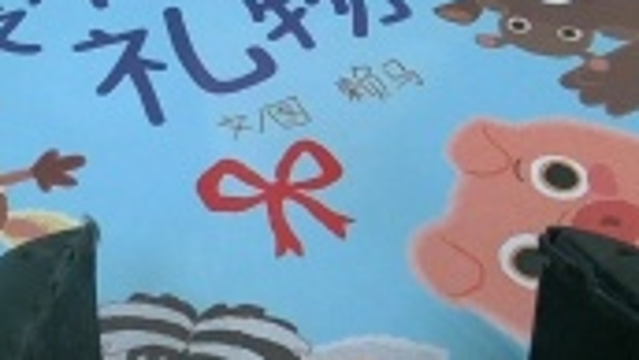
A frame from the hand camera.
**Given pixel (436, 283) and pixel (410, 83), return the one farther from the camera. Answer in a sentence.**
From the camera's viewpoint, the farther of pixel (436, 283) and pixel (410, 83) is pixel (410, 83).

**In terms of distance from the camera, by what margin does pixel (169, 350) exceed pixel (31, 354)? Answer in a sentence.**
The extra depth of pixel (169, 350) over pixel (31, 354) is 4.2 centimeters.

**Looking at this photo, would you say pixel (603, 109) is nearer to the camera than pixel (250, 231)?**
no

**Pixel (495, 35) is how far from the camera? Answer in a sentence.**
In this image, the depth of pixel (495, 35) is roughly 15.7 centimeters.

**How far is pixel (410, 83) to pixel (169, 350)? Answer in a sentence.**
Going straight from pixel (410, 83) to pixel (169, 350) covers 6.6 centimeters.

**How much is the distance from pixel (250, 231) to pixel (436, 283)? Answer in a sentence.**
The distance of pixel (250, 231) from pixel (436, 283) is about 2.9 centimeters.

